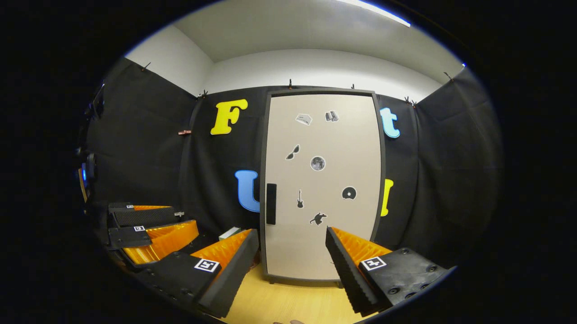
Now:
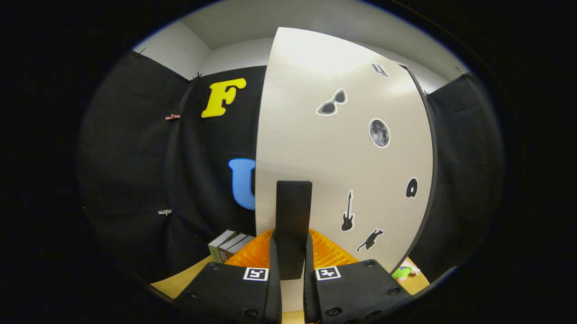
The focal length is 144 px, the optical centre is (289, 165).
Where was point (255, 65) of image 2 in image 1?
[255, 85]
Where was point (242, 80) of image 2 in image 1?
[244, 101]
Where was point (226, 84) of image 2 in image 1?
[231, 104]
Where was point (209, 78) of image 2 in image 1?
[215, 97]
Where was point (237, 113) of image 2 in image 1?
[241, 131]
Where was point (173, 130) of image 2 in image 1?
[186, 144]
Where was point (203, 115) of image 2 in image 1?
[212, 132]
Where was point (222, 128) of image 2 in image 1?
[229, 144]
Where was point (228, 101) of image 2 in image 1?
[233, 121]
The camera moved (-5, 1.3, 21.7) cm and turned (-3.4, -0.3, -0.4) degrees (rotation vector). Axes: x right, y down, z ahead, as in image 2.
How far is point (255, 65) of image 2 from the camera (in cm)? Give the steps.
Match in image 1: (255, 85)
Lens distortion: too large to triangulate
Depth ≈ 76.8 cm
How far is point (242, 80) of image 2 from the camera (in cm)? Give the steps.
Match in image 1: (244, 101)
Lens distortion: too large to triangulate
Depth ≈ 71.6 cm
